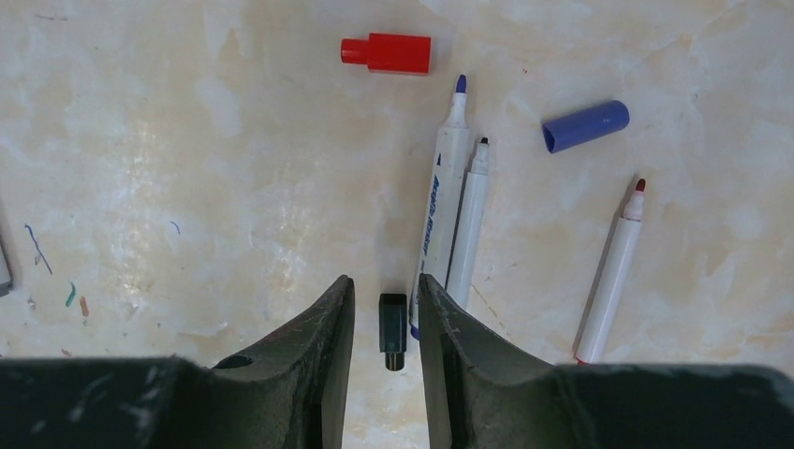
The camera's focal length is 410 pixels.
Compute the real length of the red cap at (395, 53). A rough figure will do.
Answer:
~3 cm
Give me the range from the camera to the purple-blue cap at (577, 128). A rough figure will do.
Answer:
~16 cm
